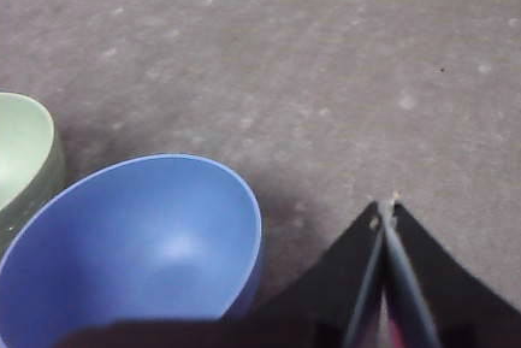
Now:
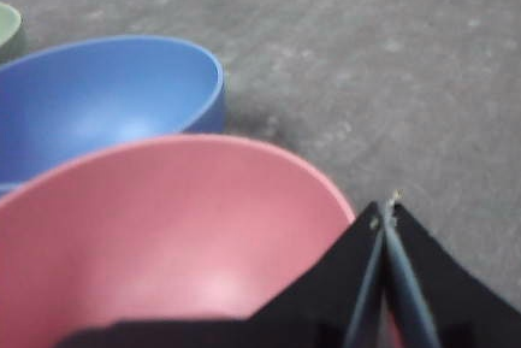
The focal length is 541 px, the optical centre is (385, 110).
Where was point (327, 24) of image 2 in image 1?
[341, 69]
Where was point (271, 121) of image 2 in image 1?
[298, 207]
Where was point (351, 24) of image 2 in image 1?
[365, 70]
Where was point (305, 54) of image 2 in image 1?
[322, 114]
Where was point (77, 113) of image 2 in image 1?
[123, 227]
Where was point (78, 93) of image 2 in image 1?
[122, 209]
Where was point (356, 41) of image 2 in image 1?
[371, 94]
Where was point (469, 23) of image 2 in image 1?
[481, 69]
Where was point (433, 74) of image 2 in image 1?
[448, 142]
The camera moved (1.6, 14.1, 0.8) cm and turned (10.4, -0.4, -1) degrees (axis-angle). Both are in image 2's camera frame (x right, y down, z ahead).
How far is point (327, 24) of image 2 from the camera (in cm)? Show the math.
Match in image 1: (341, 69)
Lens distortion: small
Without the rotation = (341, 69) rotated by (-10.4, 0.4, 1) degrees = (345, 167)
Parallax in y = 167 - 24 = 143 px
Pixels from centre = 167 - 110 = 57 px
Depth = (focal length * move down - pixels from centre * move ahead) / parallax = (541 * 14.1 - 57 * 0.8) / 143 = (7628.1 - 45.6) / 143 = 7582.5 / 143 = 53.0 cm
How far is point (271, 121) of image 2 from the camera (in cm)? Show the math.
Match in image 1: (298, 207)
Lens distortion: small
Without the rotation = (298, 207) rotated by (-10.4, 0.4, 1) degrees = (295, 311)
Parallax in y = 311 - 121 = 190 px
Pixels from centre = 311 - 110 = 201 px
Depth = (focal length * move down - pixels from centre * move ahead) / parallax = (541 * 14.1 - 201 * 0.8) / 190 = (7628.1 - 160.8) / 190 = 7467.3 / 190 = 39.3 cm
